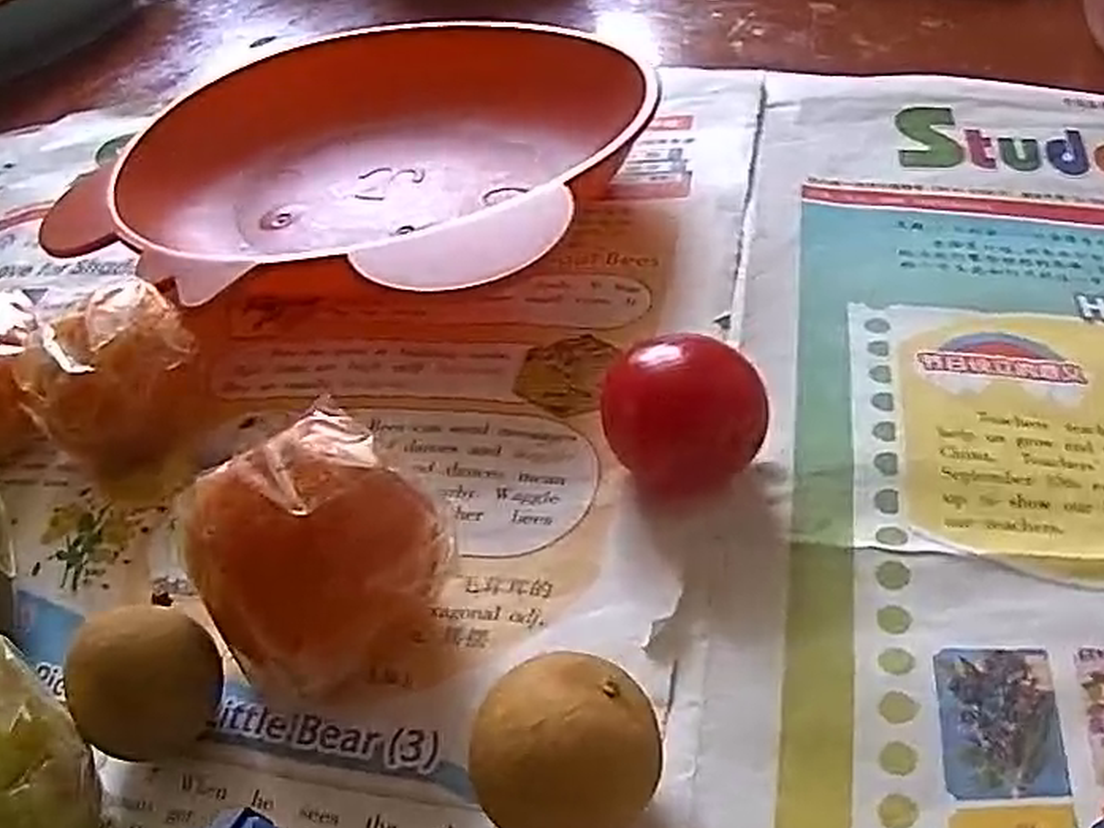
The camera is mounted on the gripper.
### Bucketing x into two bins where bin 0 is the left half, which does the part of the empty orange plate located at <379, 144> fall in, column 0 or column 1?
column 0

### If a loop walks image rows from top to bottom, which of the red cherry tomato located at <683, 414> or the brown round fruit located at <564, 754> does it hit last?
the brown round fruit

